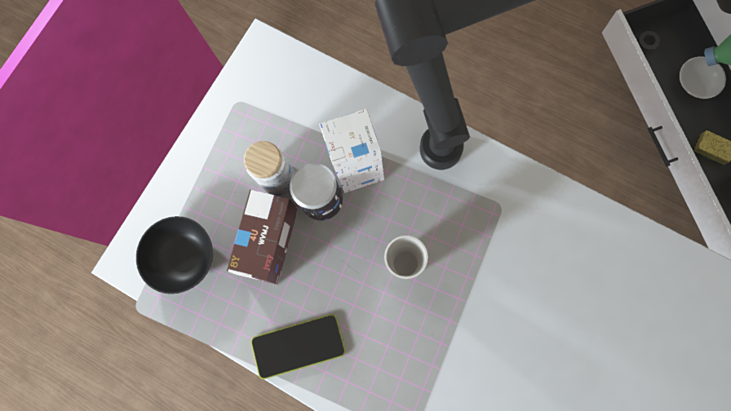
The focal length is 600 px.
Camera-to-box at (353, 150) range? 0.859 m
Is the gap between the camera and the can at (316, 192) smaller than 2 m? yes
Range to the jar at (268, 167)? 0.924 m
